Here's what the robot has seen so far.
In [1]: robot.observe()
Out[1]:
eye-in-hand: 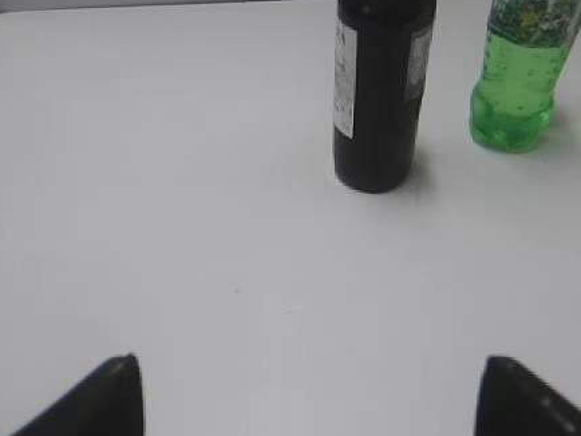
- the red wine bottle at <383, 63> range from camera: 39.1 cm
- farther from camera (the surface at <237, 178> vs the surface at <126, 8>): The surface at <126, 8>
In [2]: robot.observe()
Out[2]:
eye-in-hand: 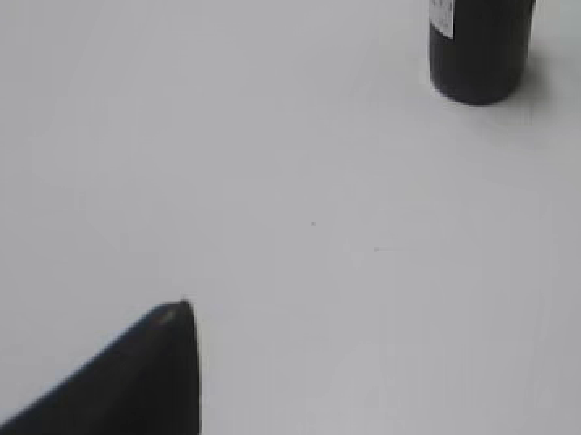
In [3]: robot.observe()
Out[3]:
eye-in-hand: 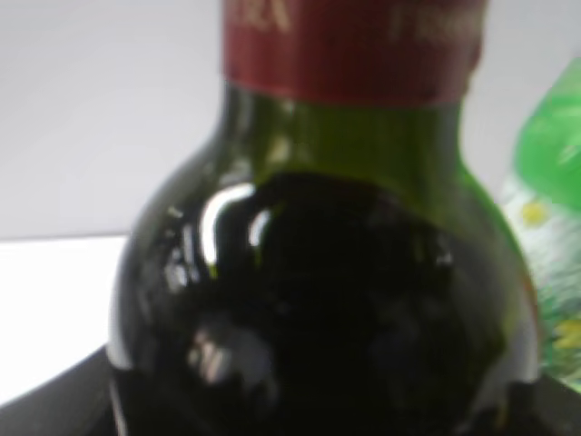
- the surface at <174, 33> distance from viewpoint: 33.4 cm
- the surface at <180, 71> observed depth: 34.4 cm
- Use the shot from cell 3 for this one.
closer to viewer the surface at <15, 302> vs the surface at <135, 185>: The surface at <15, 302>
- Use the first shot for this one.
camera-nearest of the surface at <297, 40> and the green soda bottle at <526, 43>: The green soda bottle at <526, 43>
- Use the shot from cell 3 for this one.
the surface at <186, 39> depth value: 33.6 cm
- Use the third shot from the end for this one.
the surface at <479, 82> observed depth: 48.8 cm
